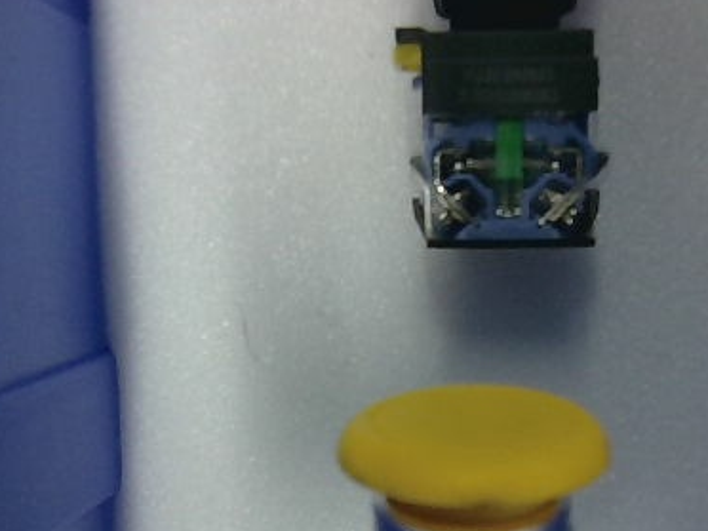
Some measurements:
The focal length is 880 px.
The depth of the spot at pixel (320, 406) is 8 in.
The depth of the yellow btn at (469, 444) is 5 in.
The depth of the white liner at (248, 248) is 8 in.
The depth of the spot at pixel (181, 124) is 8 in.
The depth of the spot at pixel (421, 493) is 5 in.
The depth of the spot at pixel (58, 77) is 7 in.
